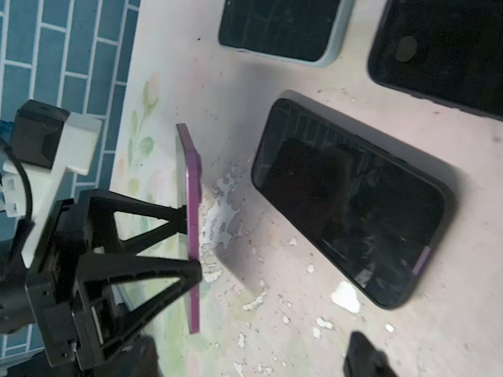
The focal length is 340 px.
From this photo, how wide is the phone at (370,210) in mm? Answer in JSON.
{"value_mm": 74}

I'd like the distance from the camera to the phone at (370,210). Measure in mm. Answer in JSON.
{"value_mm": 204}

